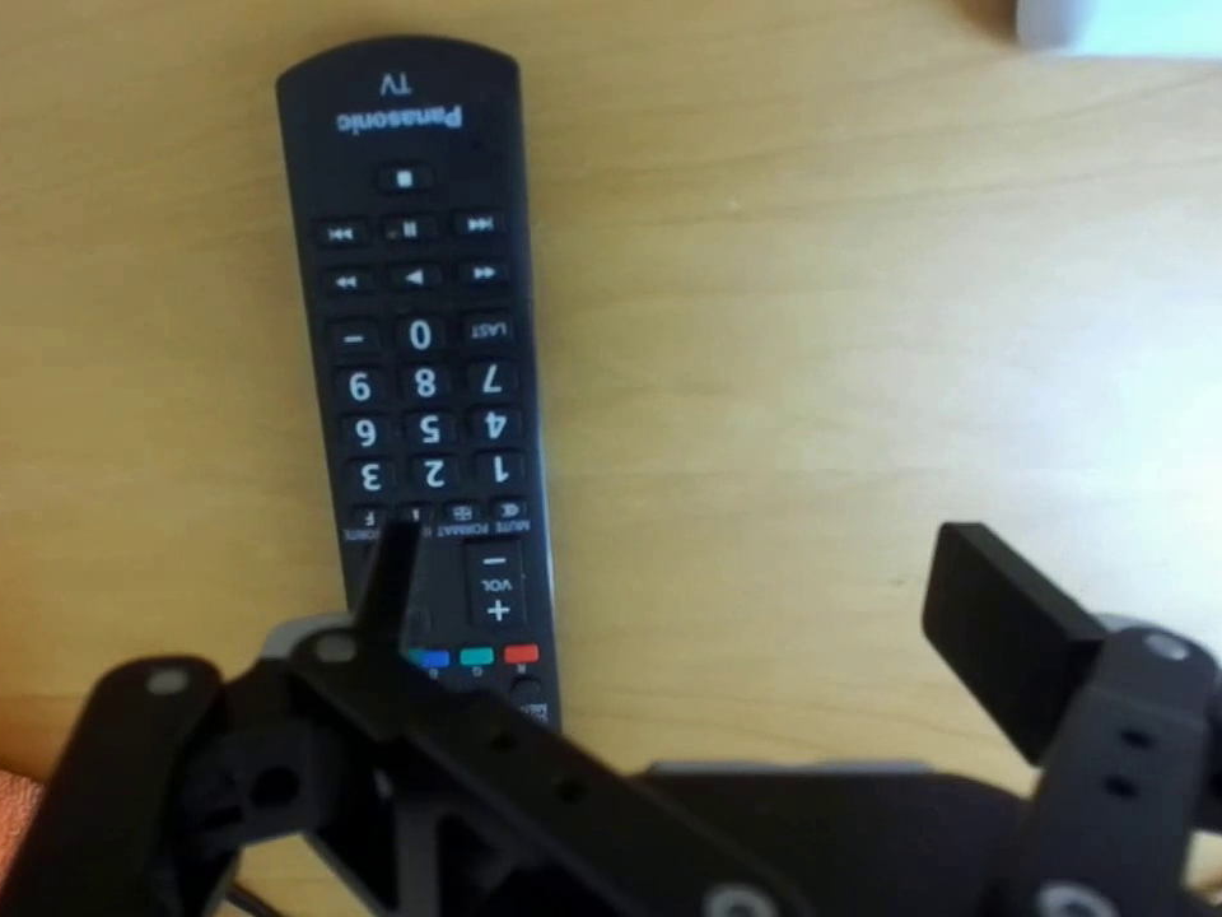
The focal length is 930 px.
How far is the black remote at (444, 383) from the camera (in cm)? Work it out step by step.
True size ~ 4.8 cm
Edge pixels: (318, 392), (536, 378)
Size in pixels = sqrt((536 - 318)**2 + (392 - 378)**2) = 218 px
Distance = focal length * true size / size in pixels = 930 * 4.8 / 218 = 20.5 cm
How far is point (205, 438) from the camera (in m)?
0.24
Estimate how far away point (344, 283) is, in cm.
19.7
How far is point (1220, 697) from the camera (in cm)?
10.9
